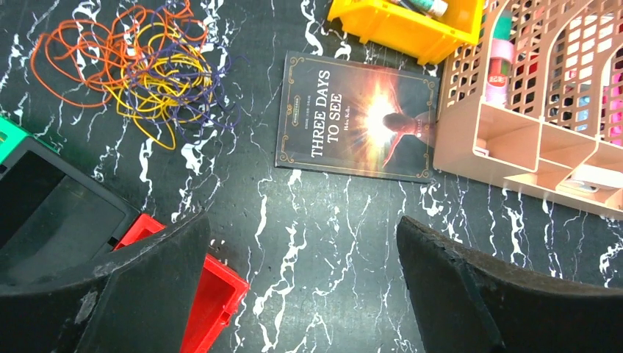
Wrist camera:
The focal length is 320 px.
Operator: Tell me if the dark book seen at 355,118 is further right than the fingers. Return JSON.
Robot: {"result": true}
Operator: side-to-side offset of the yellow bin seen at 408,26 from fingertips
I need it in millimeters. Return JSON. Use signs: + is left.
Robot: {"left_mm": -128}
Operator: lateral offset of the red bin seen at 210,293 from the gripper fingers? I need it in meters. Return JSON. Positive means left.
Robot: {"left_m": 0.107}
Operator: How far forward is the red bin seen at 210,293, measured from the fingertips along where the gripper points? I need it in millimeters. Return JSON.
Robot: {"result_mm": 50}
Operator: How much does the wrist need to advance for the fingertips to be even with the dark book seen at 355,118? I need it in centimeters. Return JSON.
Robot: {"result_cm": 24.2}
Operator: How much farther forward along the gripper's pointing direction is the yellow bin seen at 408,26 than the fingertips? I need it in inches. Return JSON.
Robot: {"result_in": 12.1}
